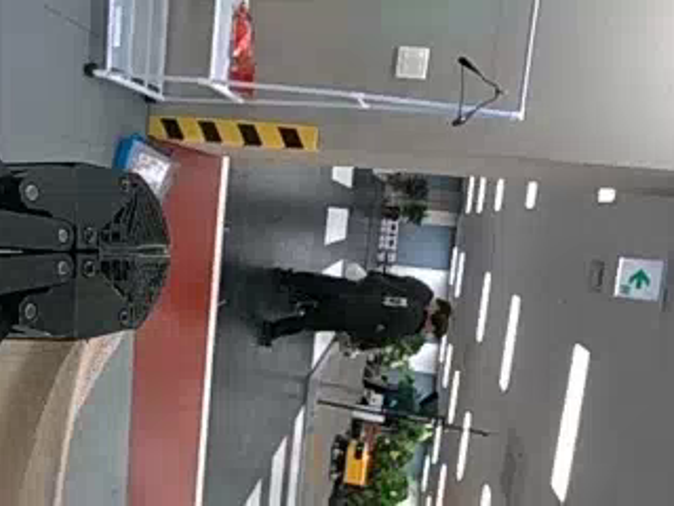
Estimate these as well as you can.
<question>What's the z-distance of pixel x=352, y=87 from the camera? [meters]</question>
<answer>1.9 m</answer>
<question>From where this photo was taken, how far away is pixel x=468, y=47? [meters]</question>
<answer>1.8 m</answer>
<question>camera distance: pixel x=163, y=393 less than pixel x=500, y=386? Yes or no?</question>
<answer>yes</answer>
<question>Tell me if pixel x=493, y=220 is nearer to the camera than 10 m. Yes or no?</question>
<answer>yes</answer>
<question>how far is it pixel x=468, y=47 to pixel x=493, y=220
[meters]</question>
<answer>7.2 m</answer>
